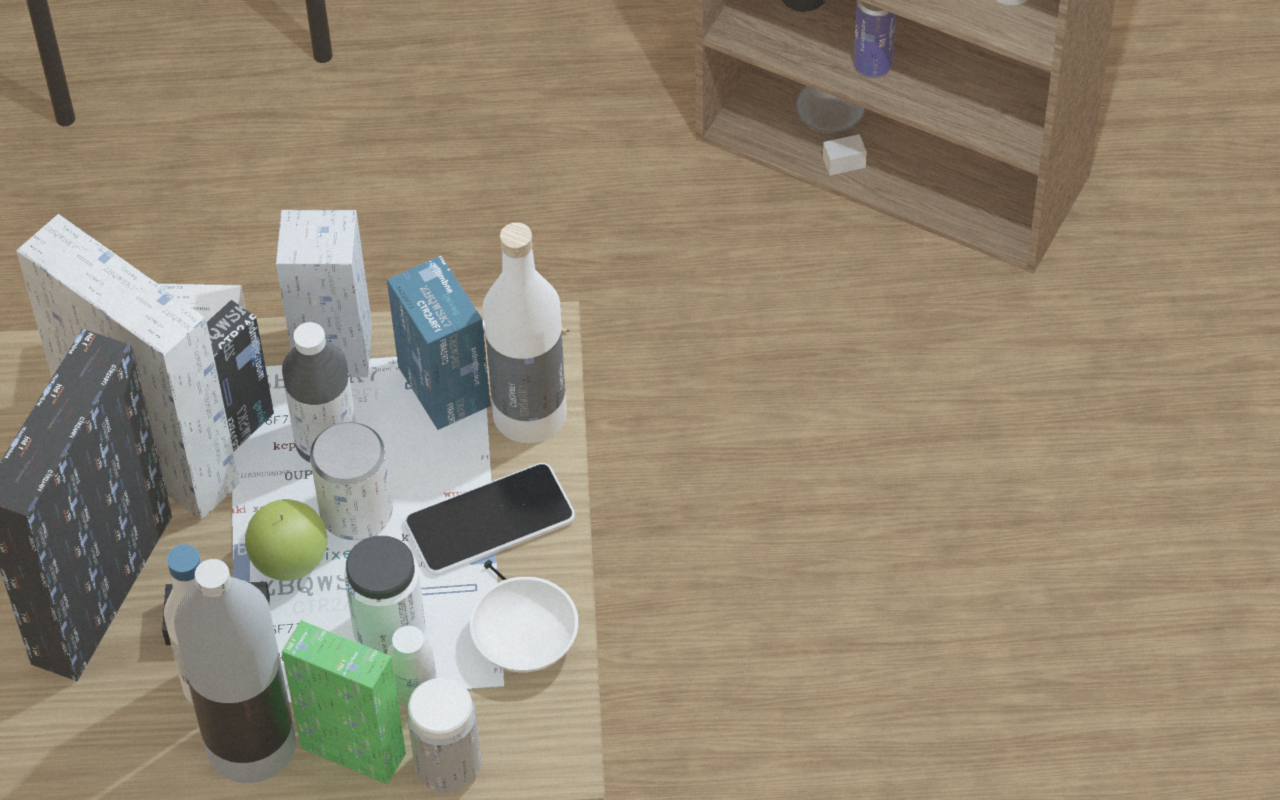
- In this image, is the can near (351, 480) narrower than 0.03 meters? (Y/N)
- N.
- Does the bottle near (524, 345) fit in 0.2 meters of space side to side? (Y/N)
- Y.
